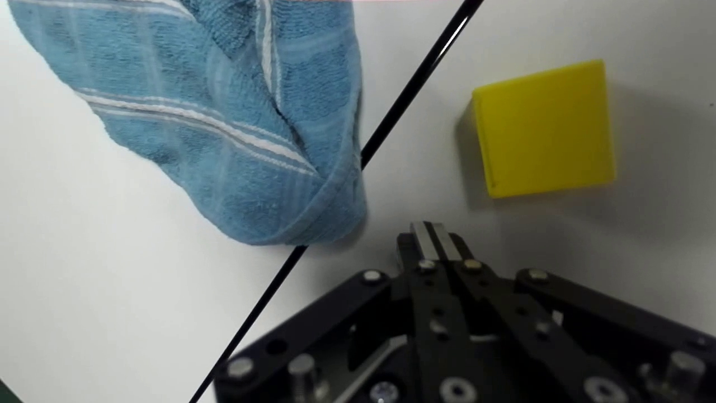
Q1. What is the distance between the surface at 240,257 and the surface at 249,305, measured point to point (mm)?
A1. 39 millimeters

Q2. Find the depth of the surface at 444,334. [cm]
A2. 8.7 centimeters

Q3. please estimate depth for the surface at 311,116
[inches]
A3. 8.5 inches

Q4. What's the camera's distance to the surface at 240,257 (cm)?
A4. 28.8 centimeters

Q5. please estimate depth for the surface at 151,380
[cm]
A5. 35.2 centimeters

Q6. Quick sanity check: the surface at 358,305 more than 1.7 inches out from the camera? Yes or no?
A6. yes

